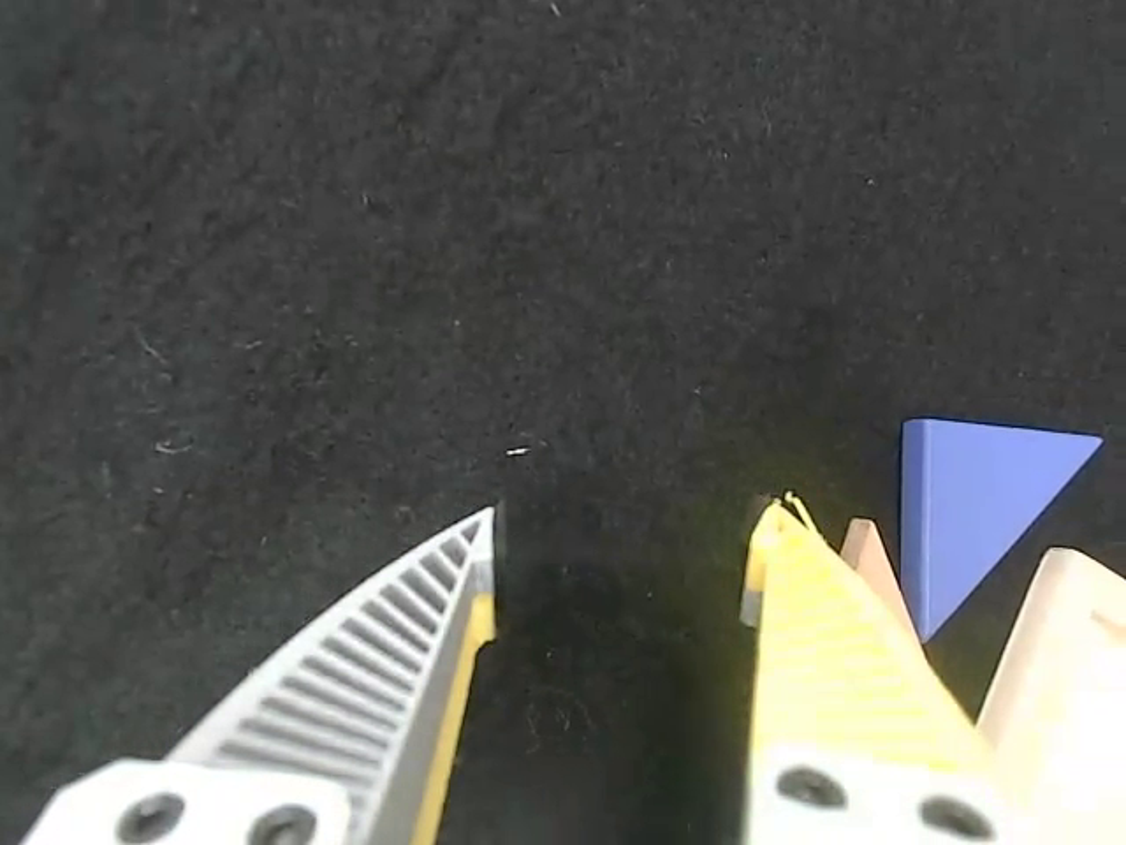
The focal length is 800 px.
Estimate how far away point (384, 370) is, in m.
0.154
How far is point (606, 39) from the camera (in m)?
0.170
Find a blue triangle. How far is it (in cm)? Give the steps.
Position in the image: (968, 495)
Edge pixels: (900, 442), (1015, 543)
Span in pixels = sqrt((1015 - 900)^2 + (543 - 442)^2) = 153 px
True span ≈ 3.2 cm
Depth = focal length * true span / span in pixels = 800 * 3.2 / 153 = 16.7 cm
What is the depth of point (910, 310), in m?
0.181
